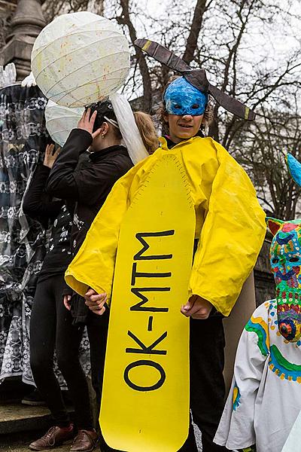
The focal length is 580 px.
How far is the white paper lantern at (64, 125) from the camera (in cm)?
332.4
